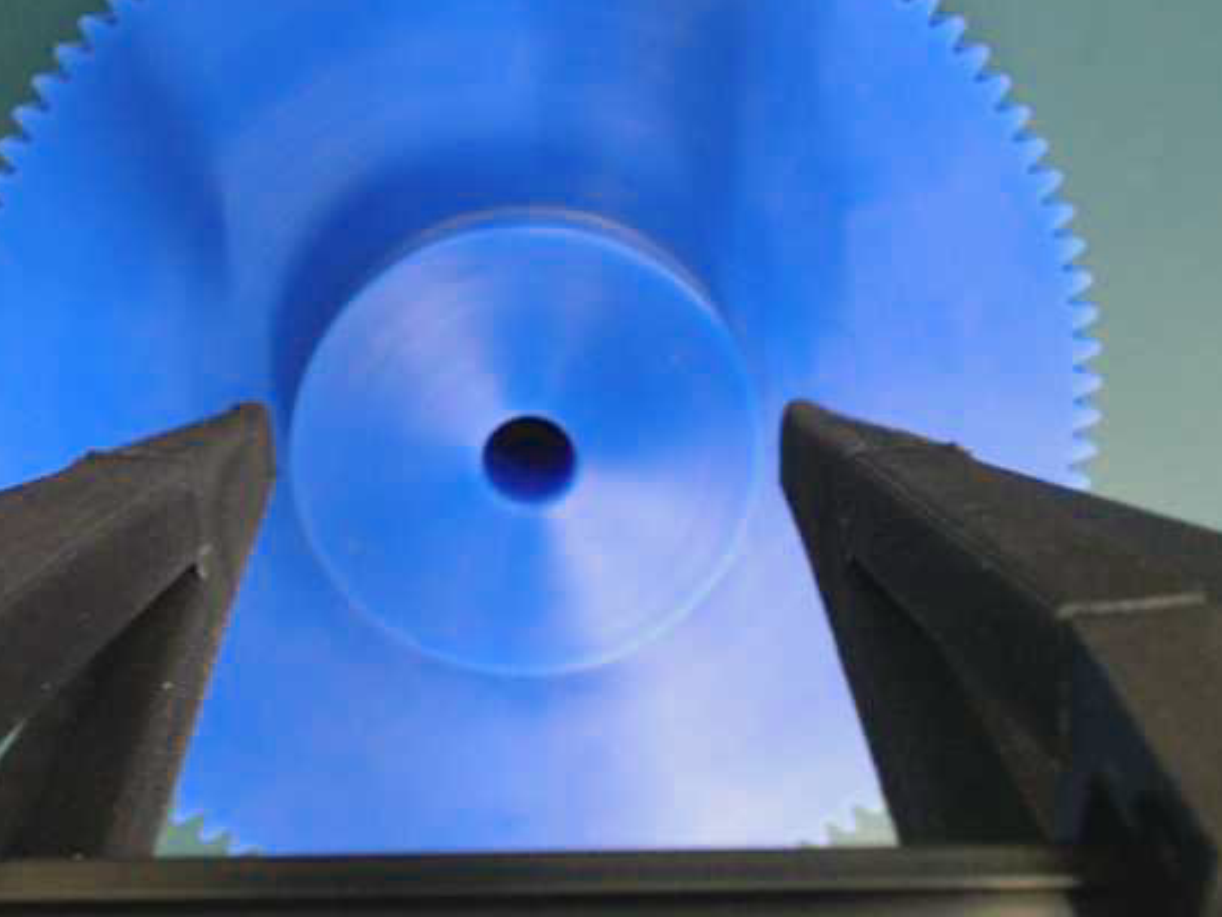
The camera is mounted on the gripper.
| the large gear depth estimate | 7 in |
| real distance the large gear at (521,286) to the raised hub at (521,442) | 1 in |
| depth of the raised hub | 8 in |
